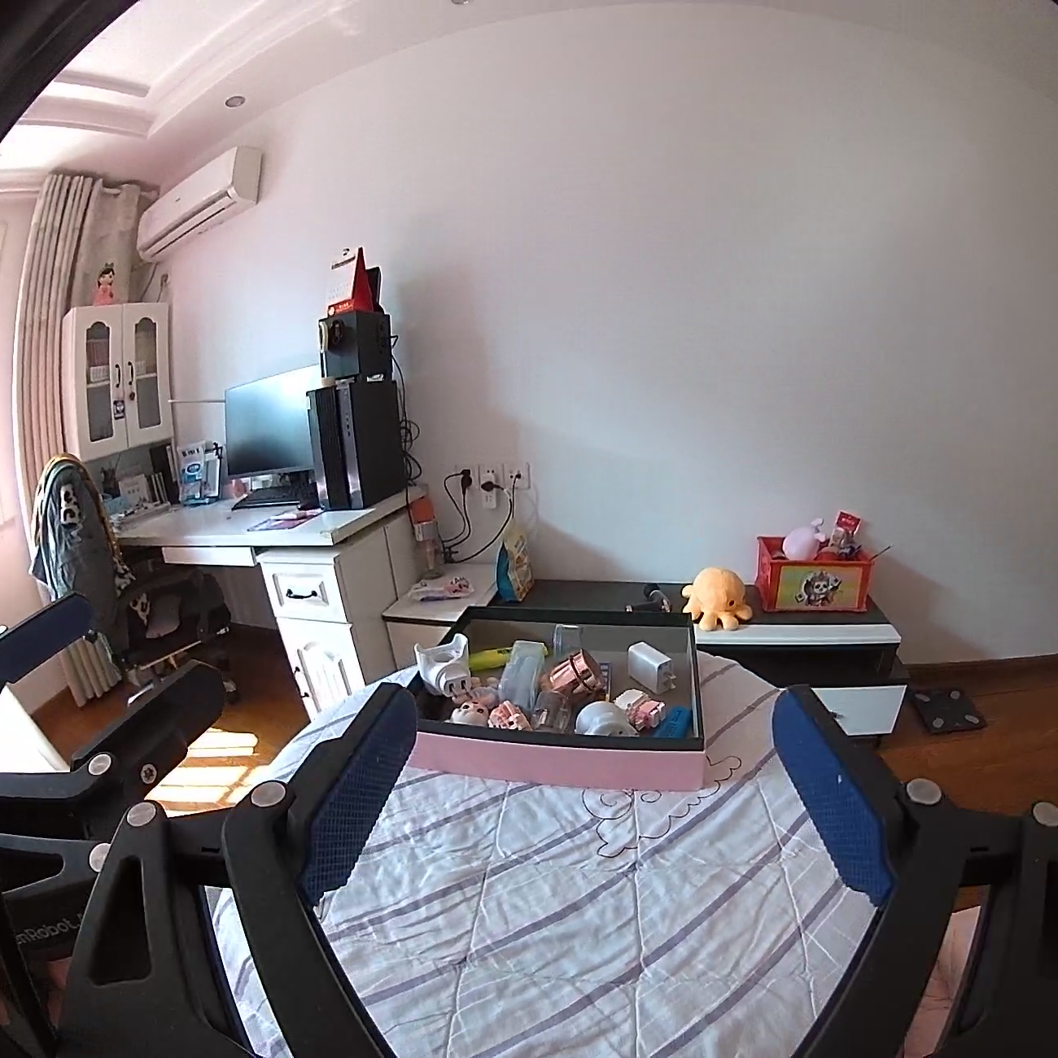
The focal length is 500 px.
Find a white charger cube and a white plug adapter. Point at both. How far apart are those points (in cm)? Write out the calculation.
White charger cube: at (652, 668), depth ~ 51.4 cm
White plug adapter: at (444, 664), depth ~ 45.5 cm
Gap in the image plane ~ 20.3 cm
Depth gap = 51.4 - 45.5 = 5.9 cm
Distance = sqrt(gap in the image plane**2 + depth gap**2) = sqrt(20.3**2 + 5.9**2) = 21.1 cm
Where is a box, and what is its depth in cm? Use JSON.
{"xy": [557, 754], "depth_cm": 38.9}
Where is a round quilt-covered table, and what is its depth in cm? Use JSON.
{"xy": [569, 920], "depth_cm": 27.0}
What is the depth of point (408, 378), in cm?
152.0
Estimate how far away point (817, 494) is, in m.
1.453
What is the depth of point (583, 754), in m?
0.386
